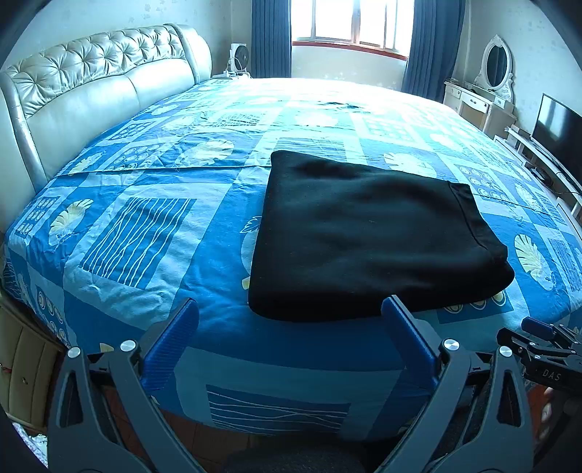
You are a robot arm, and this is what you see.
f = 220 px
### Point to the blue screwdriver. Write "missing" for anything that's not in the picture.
missing

